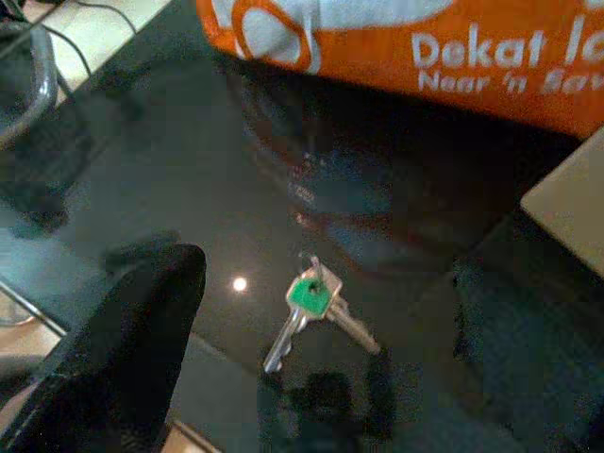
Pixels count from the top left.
Input: At what distance from the camera does point (238, 263) appear?
Output: 19.1 cm.
Input: Which one is closer to the lens, point (149, 116) or point (410, 392), in this image?
Output: Should be point (410, 392).
Input: Okay, how far behind point (568, 268) does point (19, 192) sit?
Output: My estimate is 3.5 cm.
Input: Point (53, 200) is how far from the camera?
Output: 21.4 cm.
